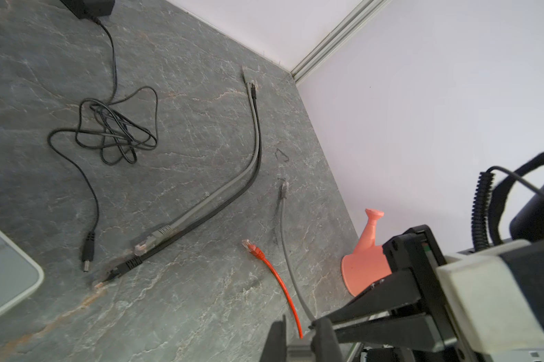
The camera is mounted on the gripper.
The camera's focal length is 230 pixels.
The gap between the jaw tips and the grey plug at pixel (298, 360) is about 0.014 m.
